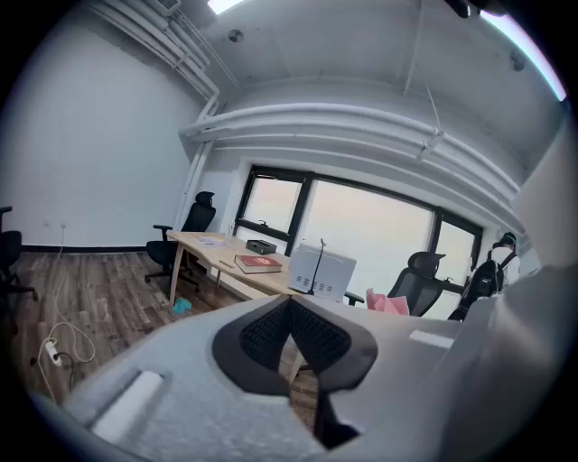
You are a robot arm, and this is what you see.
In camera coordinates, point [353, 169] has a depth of 1.30 meters.
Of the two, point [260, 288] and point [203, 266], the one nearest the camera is point [260, 288].
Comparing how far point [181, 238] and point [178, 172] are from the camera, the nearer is point [181, 238].
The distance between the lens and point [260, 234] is 1.91 meters.
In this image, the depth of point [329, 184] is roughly 1.72 meters.
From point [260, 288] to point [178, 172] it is 2.25 meters.
